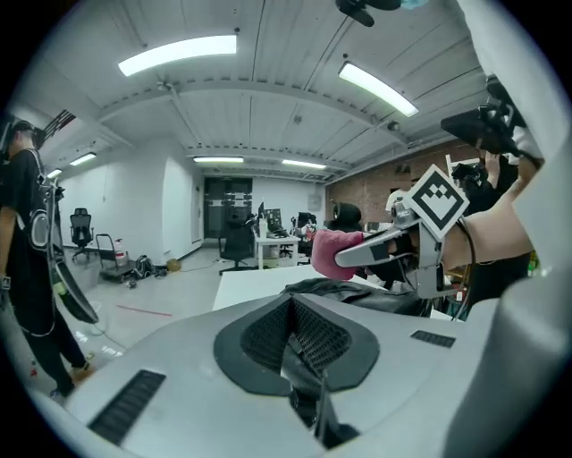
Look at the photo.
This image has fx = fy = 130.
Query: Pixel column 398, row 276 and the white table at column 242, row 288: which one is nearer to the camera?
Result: pixel column 398, row 276
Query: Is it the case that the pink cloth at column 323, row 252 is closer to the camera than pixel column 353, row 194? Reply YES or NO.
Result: YES
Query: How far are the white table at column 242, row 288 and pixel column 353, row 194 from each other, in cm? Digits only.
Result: 444.6
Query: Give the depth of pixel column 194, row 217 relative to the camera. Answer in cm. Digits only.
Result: 378.7
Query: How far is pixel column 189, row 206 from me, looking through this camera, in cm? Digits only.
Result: 336.3
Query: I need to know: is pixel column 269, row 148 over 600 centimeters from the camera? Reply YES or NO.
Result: NO
